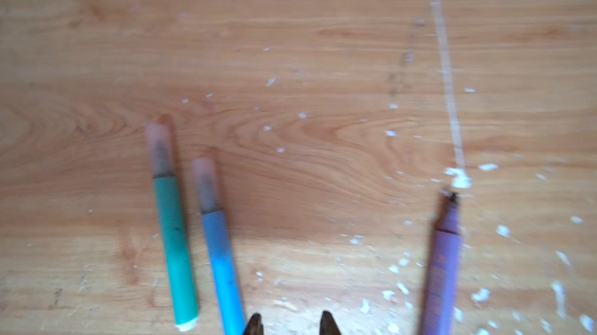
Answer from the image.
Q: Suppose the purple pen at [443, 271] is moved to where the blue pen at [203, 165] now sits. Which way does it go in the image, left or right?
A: Left.
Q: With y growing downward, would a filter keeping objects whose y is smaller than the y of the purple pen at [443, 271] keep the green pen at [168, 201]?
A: Yes.
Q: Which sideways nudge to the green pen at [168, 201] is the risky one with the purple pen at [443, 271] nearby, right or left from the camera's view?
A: Right.
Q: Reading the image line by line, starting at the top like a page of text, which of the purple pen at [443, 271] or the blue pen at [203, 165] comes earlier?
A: The blue pen.
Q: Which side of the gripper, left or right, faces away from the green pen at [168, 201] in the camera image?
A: Right.
